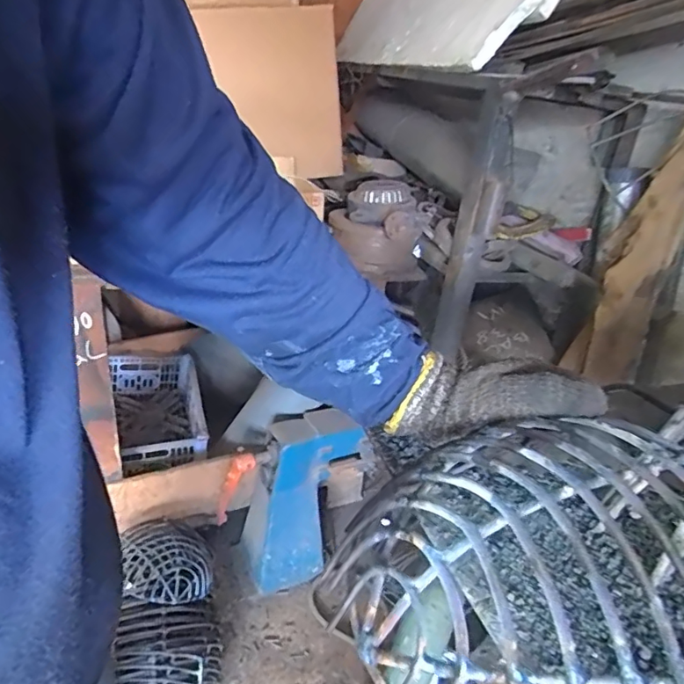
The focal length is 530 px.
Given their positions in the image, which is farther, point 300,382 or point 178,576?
point 178,576

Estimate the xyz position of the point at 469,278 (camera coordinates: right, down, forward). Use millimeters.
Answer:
(311, -155, 1282)

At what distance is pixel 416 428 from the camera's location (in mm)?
376

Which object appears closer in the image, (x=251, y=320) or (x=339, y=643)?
(x=251, y=320)

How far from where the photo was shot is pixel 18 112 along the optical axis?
19.6 cm

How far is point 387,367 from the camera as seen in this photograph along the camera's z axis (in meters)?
0.363

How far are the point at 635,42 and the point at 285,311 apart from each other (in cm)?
112.2

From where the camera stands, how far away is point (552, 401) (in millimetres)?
333

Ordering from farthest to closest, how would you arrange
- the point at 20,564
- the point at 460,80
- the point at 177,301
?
the point at 460,80 > the point at 177,301 > the point at 20,564

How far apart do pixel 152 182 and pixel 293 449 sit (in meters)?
0.989

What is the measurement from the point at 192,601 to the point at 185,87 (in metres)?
1.115

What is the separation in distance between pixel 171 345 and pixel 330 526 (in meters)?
0.897

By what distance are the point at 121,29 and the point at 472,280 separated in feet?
3.768

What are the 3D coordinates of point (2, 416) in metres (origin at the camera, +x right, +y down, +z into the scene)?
(-0.138, 0.030, 0.214)

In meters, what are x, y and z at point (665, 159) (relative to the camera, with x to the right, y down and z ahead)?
(0.657, -0.371, 1.072)

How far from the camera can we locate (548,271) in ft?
4.094

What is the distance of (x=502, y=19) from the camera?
1.046m

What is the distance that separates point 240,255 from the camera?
32.7cm

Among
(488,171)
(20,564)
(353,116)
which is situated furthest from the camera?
(353,116)

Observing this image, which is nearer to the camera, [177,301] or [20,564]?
[20,564]

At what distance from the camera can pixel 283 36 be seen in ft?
4.806

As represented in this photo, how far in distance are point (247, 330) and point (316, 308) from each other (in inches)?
1.88

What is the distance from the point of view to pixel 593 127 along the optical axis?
1.273 meters
